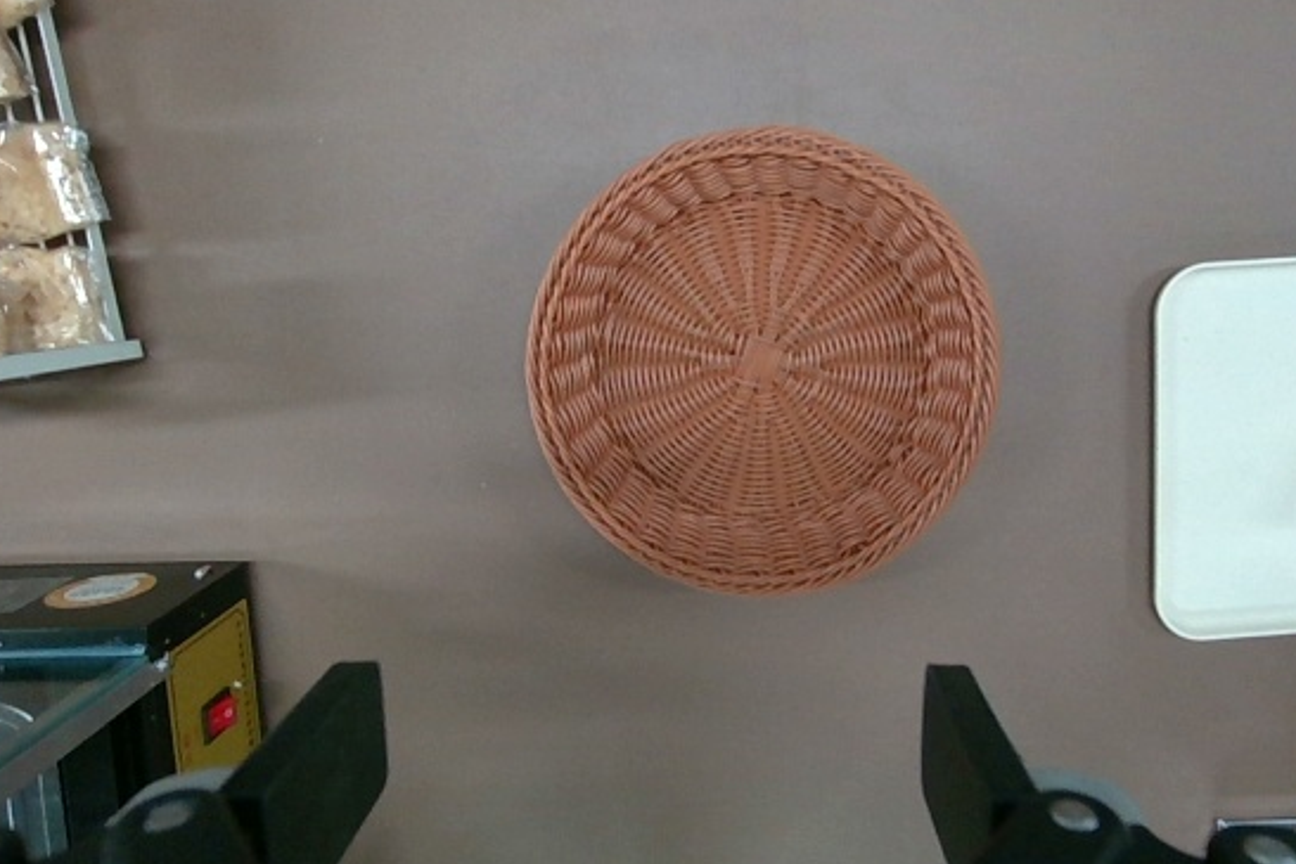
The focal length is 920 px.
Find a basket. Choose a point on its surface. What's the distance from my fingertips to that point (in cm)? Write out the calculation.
Where the fingertips would meet: at (660, 678), depth ≈ 16.3 cm
Basket: at (761, 337), depth ≈ 61.0 cm
Forward = object depth - fingertip depth = 61.0 - 16.3 = 44.7 cm
Right of the fingertips ≈ 3.4 cm
Down from the fingertips ≈ -8.3 cm
Total distance = √(forward² + right² + down²) = √(44.7² + 3.4² + (-8.3)²) = 45.6 cm
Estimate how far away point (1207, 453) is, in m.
0.64
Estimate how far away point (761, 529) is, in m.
0.62
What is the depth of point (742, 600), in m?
0.65
